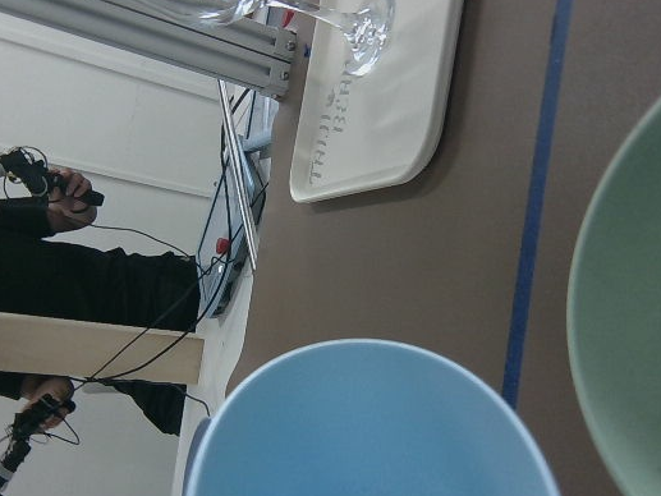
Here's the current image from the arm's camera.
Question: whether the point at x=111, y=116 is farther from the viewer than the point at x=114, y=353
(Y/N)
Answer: Y

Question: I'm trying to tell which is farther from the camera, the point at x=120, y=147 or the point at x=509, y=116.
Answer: The point at x=120, y=147

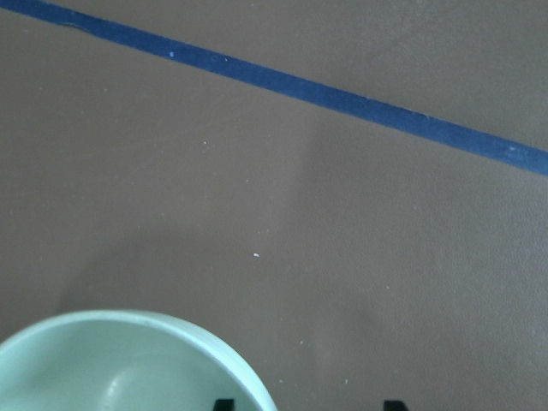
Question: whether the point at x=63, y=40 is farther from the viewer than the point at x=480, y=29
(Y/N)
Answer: Y

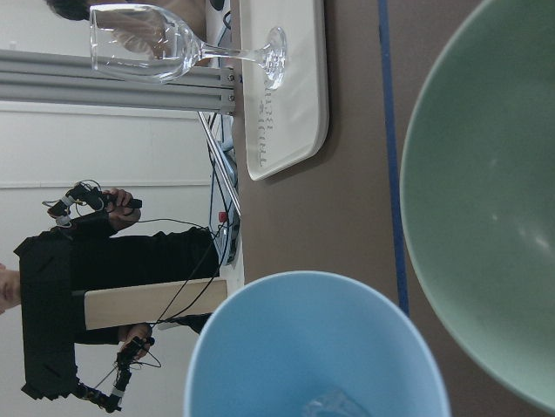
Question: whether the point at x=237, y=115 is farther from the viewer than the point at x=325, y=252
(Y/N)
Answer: Y

